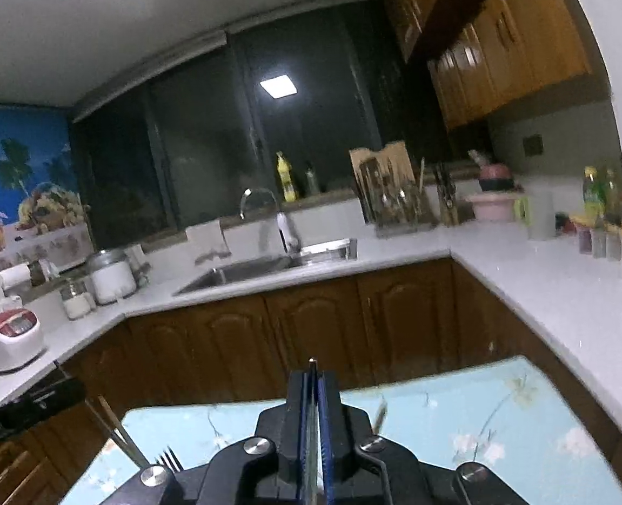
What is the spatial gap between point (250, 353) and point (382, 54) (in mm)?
1739

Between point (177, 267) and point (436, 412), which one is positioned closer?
point (436, 412)

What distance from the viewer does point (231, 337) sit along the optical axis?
1304 mm

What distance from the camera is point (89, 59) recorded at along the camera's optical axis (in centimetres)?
144.4

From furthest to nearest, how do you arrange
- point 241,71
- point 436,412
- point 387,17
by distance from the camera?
point 241,71 → point 387,17 → point 436,412

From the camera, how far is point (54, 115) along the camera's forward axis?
5.687 ft

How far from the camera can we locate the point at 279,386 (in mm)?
1326

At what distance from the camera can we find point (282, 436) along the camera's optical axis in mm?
78

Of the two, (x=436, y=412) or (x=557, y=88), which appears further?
(x=557, y=88)

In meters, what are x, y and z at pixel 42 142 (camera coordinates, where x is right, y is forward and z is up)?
(-1.801, 1.625, 0.825)

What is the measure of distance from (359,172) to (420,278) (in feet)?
1.915

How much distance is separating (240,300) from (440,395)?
0.944 m

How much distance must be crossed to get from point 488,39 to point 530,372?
101.8 cm

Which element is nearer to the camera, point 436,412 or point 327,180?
point 436,412

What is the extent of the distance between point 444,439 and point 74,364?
1285 mm

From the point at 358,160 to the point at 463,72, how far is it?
664 millimetres

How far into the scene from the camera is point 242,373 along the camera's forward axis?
1.334m

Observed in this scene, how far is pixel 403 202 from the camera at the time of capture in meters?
1.460

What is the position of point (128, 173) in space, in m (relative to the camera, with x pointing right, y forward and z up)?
(-1.236, 1.994, 0.577)

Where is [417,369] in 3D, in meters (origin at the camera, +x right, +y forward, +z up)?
(0.431, 1.232, -0.462)

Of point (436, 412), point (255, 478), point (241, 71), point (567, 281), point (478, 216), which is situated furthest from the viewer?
point (241, 71)

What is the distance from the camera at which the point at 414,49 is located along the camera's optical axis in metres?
1.345

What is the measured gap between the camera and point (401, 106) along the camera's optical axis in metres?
1.685
